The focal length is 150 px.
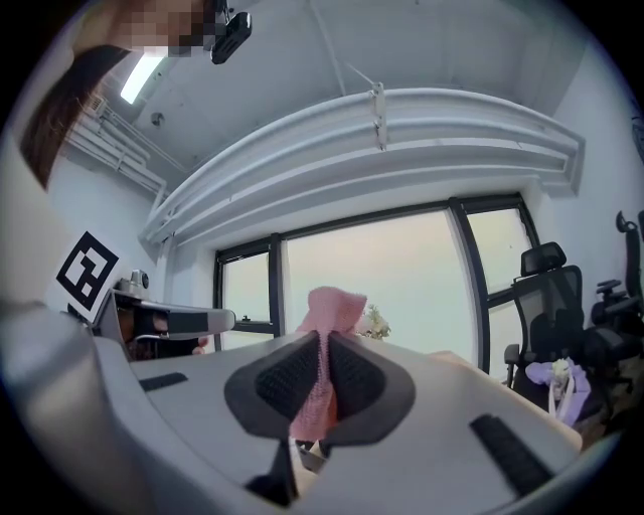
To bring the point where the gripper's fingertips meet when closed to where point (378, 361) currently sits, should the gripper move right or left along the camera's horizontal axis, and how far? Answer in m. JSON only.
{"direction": "right", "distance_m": 0.033}

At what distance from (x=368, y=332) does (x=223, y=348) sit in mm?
1821

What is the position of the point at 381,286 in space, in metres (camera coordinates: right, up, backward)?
(0.460, -0.225, -1.166)

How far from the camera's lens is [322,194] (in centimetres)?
111.8

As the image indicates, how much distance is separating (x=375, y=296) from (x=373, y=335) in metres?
0.629

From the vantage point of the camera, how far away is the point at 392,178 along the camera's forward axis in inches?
38.42

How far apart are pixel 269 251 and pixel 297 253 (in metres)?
0.284

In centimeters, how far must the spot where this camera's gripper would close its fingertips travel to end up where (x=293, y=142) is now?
102.4

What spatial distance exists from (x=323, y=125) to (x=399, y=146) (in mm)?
554

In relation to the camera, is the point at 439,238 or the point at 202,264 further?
the point at 202,264

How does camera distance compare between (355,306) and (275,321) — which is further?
(275,321)

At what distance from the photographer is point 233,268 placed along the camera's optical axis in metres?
1.683

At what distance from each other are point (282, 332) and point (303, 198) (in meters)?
1.170

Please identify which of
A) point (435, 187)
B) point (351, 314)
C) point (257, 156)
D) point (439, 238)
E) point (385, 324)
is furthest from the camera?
point (439, 238)

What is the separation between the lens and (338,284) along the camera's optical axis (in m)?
1.288

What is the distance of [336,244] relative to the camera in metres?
1.367

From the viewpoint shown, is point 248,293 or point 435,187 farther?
point 248,293

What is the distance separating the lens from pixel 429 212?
114.6 centimetres

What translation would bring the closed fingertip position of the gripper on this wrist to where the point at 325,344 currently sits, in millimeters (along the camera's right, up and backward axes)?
(8, -10, 4)

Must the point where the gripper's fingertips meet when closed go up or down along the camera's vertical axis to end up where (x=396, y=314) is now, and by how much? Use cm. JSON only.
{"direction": "down", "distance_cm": 38.4}

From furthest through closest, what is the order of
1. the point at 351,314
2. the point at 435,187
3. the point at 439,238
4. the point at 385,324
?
the point at 439,238, the point at 435,187, the point at 385,324, the point at 351,314

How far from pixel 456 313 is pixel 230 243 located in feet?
7.560

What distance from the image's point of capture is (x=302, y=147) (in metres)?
0.834

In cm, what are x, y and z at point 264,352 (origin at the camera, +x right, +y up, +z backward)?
(-3.2, -5.1, -7.1)

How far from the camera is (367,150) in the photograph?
0.883m

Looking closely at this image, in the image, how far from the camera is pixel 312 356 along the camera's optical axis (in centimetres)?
9.4

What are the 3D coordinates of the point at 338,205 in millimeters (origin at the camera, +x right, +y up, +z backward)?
(107, 401, -1120)
